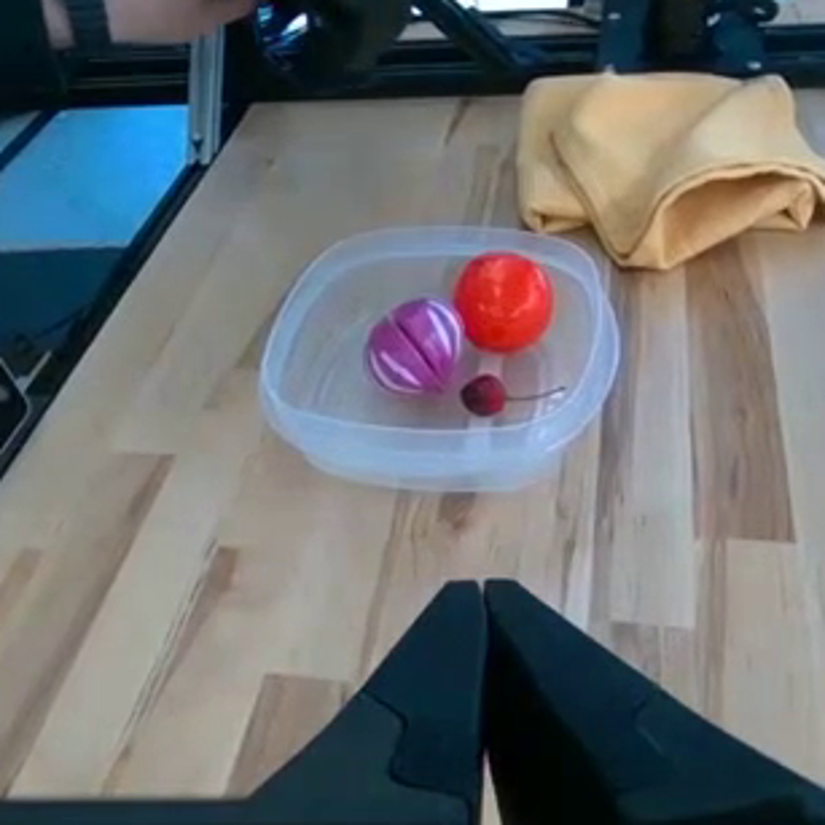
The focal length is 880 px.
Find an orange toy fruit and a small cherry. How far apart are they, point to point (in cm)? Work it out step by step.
Orange toy fruit: pixel (506, 286), depth ≈ 46.0 cm
Small cherry: pixel (482, 393), depth ≈ 44.8 cm
Gap across the image ≈ 5.9 cm
Depth gap = 46.0 - 44.8 = 1.2 cm
Straight-line distance = sqrt(gap across the image^2 + depth gap^2) = sqrt(5.9^2 + 1.2^2) = 6.0 cm
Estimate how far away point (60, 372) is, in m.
0.529
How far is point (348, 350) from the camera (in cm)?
51.6
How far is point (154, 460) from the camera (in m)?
0.472
